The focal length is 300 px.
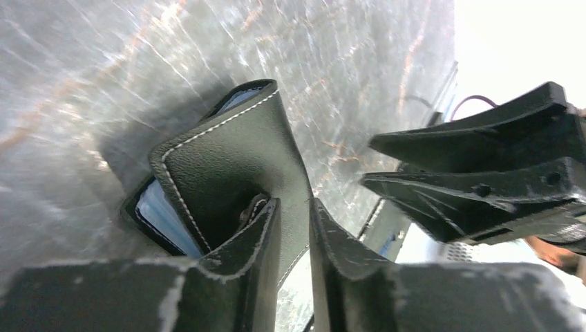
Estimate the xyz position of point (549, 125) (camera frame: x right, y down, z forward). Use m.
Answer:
(0.156, -0.026, 0.183)

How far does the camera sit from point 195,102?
0.411ft

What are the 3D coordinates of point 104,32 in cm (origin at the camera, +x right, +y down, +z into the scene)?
(-6.2, -4.3, 9.5)

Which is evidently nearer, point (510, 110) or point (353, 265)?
point (353, 265)

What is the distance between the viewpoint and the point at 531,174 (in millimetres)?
161

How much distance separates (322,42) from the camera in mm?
197

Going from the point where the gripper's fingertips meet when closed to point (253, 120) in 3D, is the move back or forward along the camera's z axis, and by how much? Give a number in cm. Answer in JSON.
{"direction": "back", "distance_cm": 2.9}

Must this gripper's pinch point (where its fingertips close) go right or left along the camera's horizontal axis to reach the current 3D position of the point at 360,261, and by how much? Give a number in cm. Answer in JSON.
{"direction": "right", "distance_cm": 1.8}

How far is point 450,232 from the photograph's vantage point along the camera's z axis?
216 millimetres

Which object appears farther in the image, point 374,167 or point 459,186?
point 374,167

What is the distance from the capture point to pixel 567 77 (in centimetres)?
54.0

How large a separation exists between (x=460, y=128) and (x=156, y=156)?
19.8 centimetres

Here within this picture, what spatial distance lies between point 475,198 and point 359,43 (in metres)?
0.146

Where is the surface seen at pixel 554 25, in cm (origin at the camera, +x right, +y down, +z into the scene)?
(43.9, -24.2, 50.6)

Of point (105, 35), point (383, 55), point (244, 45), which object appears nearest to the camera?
point (105, 35)

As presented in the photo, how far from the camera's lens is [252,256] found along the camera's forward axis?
7.9 centimetres

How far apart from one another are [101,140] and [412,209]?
0.663ft

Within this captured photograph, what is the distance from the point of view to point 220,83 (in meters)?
0.135

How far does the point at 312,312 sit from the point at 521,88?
0.624m

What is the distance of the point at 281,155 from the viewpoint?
0.139 m

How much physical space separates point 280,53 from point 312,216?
0.317 ft

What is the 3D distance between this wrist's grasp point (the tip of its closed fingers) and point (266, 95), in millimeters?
56

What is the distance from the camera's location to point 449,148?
0.725ft

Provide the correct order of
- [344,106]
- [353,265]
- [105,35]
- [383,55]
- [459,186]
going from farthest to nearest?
[383,55]
[344,106]
[459,186]
[105,35]
[353,265]

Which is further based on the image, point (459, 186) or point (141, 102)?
point (459, 186)

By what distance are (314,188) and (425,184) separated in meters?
0.074

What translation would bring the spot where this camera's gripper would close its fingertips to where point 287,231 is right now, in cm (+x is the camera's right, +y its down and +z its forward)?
(-0.4, 1.5, 0.6)
